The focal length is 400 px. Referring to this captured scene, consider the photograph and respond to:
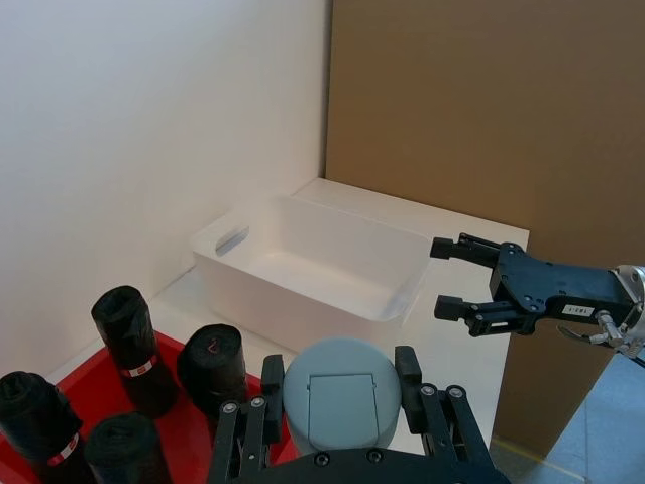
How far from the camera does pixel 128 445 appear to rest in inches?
9.91

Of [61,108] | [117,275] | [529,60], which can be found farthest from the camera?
[529,60]

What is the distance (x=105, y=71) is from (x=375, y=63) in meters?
0.534

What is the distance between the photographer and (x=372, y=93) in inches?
32.72

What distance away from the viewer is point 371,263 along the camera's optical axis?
0.621 metres

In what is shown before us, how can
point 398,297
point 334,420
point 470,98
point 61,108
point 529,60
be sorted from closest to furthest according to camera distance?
point 334,420
point 61,108
point 398,297
point 529,60
point 470,98

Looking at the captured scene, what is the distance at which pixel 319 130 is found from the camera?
93.1 cm

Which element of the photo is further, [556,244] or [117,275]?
[556,244]

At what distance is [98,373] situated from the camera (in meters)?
0.421

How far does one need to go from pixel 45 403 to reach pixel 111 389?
0.509ft

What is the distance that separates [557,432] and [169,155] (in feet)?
3.668

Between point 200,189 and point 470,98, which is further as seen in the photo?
point 470,98

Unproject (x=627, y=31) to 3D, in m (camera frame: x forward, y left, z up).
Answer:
(0.605, -0.472, 0.325)

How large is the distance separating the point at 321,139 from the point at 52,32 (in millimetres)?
623

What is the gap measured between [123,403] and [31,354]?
0.404 ft

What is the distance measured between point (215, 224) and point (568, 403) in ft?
3.083

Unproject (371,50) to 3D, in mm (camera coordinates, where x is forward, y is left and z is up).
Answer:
(796, -100, 389)

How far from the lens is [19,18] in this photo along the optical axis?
0.358 meters

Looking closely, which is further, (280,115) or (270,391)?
(280,115)

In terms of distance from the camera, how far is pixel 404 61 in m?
0.774

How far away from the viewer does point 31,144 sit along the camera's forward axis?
15.53 inches

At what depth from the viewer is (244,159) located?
71.4cm

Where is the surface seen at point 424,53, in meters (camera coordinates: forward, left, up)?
(0.749, -0.195, 0.361)
